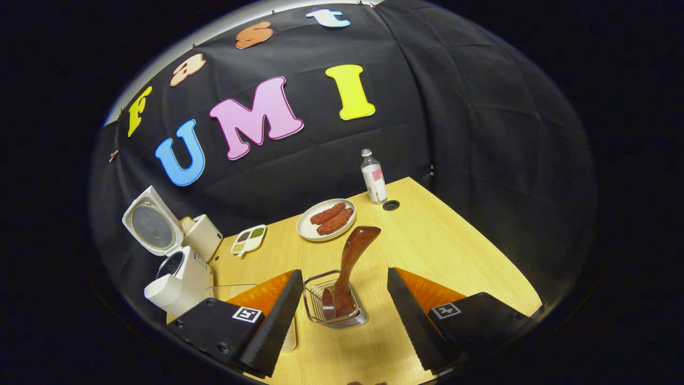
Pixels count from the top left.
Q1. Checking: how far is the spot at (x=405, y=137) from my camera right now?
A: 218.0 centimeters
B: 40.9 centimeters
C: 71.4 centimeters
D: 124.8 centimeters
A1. C

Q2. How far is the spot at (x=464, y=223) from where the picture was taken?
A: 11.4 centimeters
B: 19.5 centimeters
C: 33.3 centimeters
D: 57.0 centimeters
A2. C

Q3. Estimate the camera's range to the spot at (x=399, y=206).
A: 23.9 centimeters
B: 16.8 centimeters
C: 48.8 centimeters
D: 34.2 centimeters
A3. C

